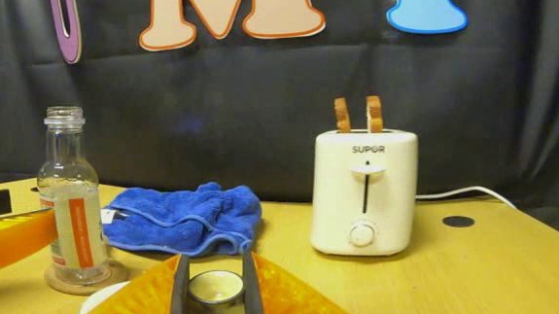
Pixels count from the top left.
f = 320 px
**For point (360, 87) and point (84, 165), how much farther from the camera is the first?
A: 579 mm
B: 174 mm
C: 317 mm**
C

**For point (10, 30) and point (365, 298), how much farther from the camera is the first?
A: 149 mm
B: 327 mm**
B

**For point (222, 154) and point (195, 226), how much farther from the camera is the first?
A: 165 mm
B: 262 mm**
B

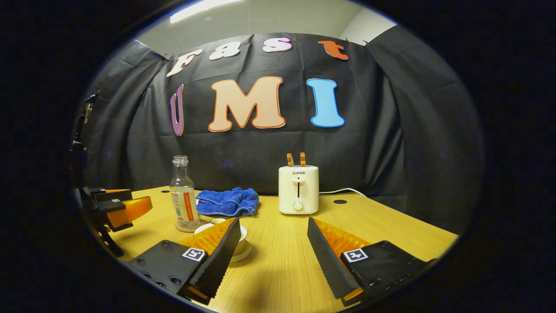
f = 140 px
**For point (347, 168) and point (314, 203), how much farther from the camera is the first?
A: 74 mm
B: 43 mm
C: 126 mm
D: 214 mm**
D

**For point (210, 101) and point (237, 259), how much farther from the camera is the first?
A: 217 mm
B: 319 mm
C: 470 mm**
C

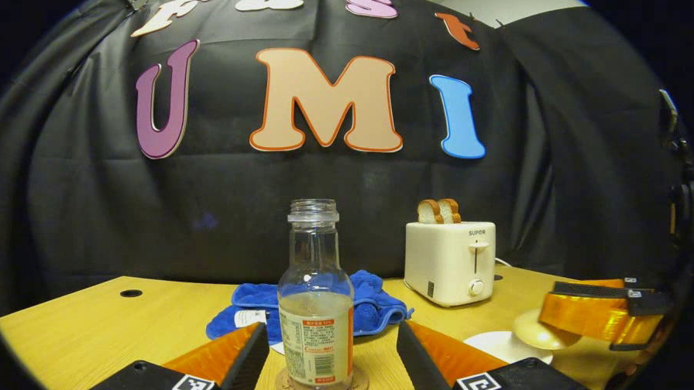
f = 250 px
**For point (355, 31) and point (232, 346), how much farther from the camera is the first?
A: 730 mm
B: 1823 mm
C: 1154 mm
D: 462 mm**
D

